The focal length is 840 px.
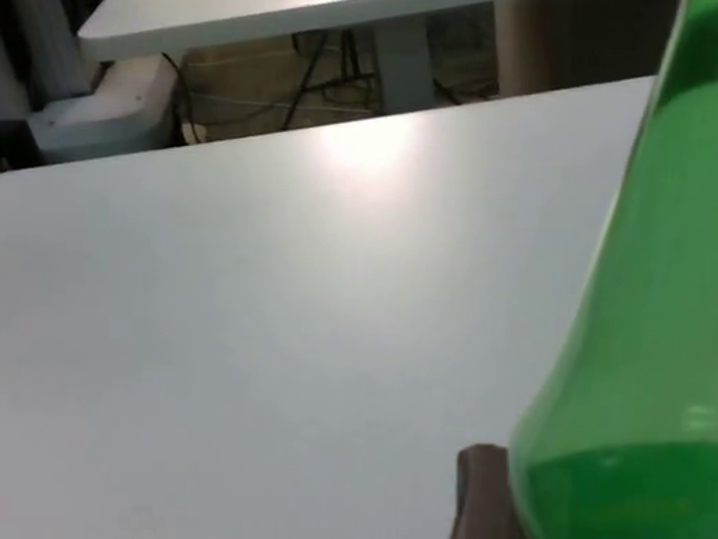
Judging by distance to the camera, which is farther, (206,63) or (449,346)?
(206,63)

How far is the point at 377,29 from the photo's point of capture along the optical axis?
35.83 inches

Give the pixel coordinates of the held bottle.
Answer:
(683, 334)

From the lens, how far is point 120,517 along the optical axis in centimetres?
31.4

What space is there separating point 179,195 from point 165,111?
38.28 inches

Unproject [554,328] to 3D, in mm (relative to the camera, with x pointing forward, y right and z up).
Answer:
(366, 85, -26)

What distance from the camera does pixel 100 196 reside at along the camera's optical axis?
55.5 cm

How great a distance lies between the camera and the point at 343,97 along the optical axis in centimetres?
258.4

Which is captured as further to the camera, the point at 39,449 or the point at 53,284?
the point at 53,284

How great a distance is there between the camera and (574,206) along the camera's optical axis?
0.451 meters

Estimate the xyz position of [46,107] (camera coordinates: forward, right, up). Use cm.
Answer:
(145.6, -52.8, 27.4)

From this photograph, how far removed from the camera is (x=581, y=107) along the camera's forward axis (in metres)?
0.557

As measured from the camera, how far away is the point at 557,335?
1.189 feet

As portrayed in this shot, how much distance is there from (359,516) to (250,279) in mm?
174

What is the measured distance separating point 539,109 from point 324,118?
6.414ft

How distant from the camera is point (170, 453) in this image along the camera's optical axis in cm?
33.9

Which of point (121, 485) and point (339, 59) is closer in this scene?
point (121, 485)
